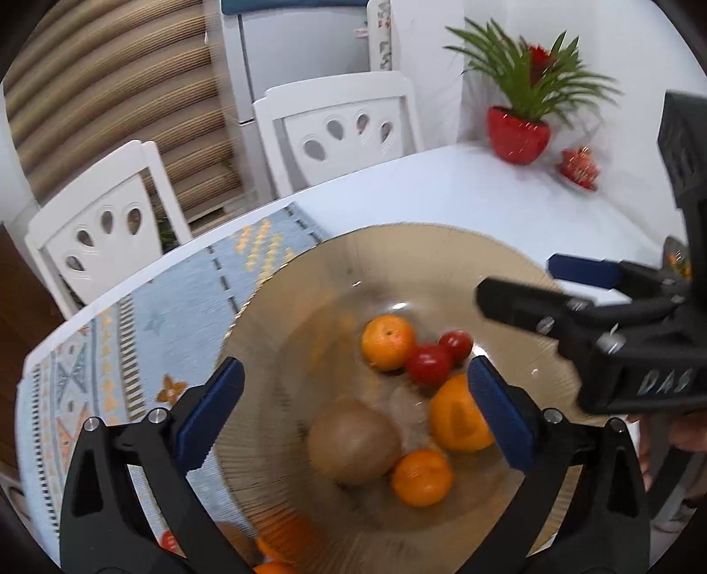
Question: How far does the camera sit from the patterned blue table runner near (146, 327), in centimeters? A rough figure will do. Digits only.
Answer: 26

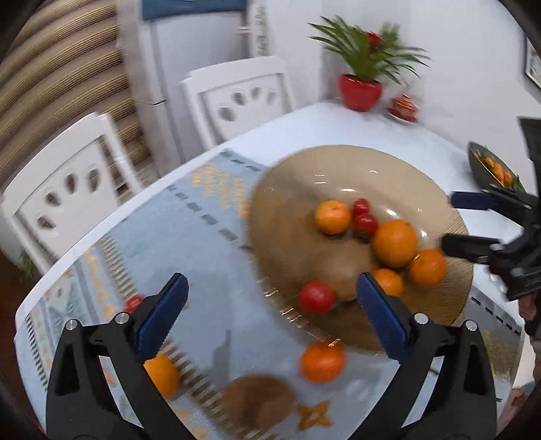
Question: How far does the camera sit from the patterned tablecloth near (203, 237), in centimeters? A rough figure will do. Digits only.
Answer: 27

